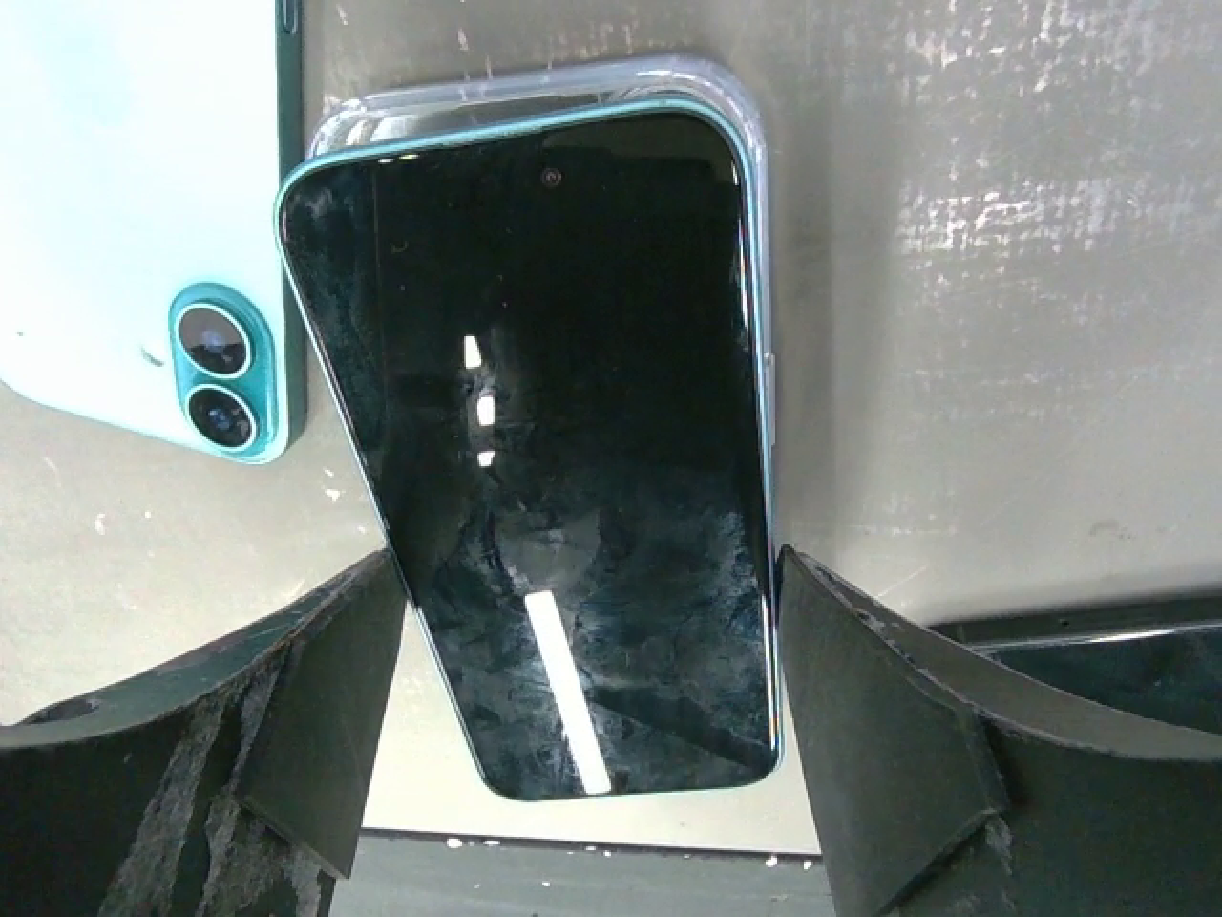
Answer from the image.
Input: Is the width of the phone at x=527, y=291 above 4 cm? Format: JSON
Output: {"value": true}
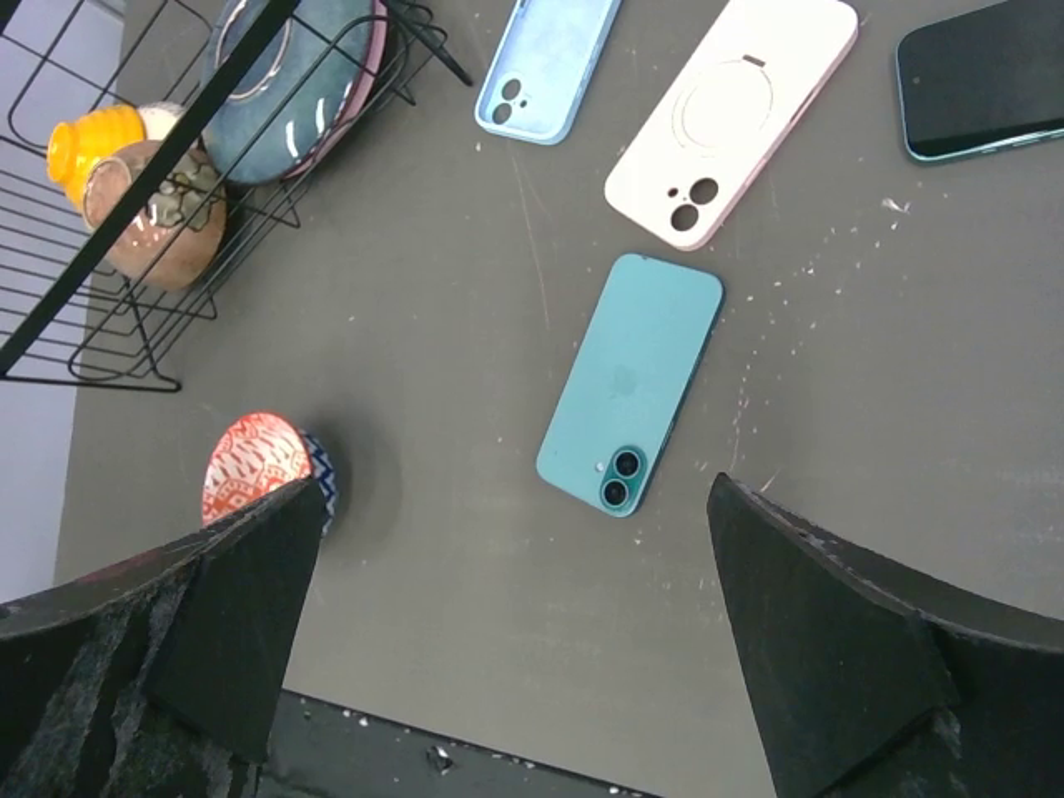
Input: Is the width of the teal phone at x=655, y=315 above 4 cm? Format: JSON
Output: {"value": true}
